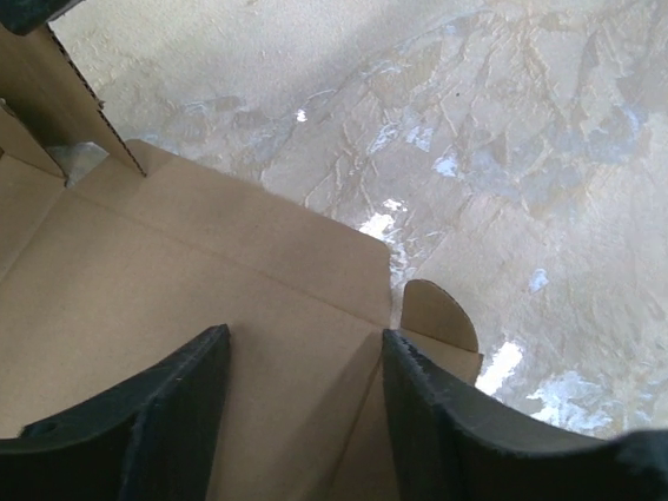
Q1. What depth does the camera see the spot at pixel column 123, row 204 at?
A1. 16.7 cm

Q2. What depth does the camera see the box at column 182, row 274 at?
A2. 15.9 cm

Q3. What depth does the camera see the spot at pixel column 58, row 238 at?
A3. 16.1 cm

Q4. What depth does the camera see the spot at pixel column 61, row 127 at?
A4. 16.0 cm

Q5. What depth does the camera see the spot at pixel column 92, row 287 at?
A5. 15.6 cm

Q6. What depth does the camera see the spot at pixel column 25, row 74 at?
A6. 13.0 cm

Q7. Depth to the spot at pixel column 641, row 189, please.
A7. 17.8 cm

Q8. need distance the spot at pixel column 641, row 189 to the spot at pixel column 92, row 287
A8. 20.7 cm

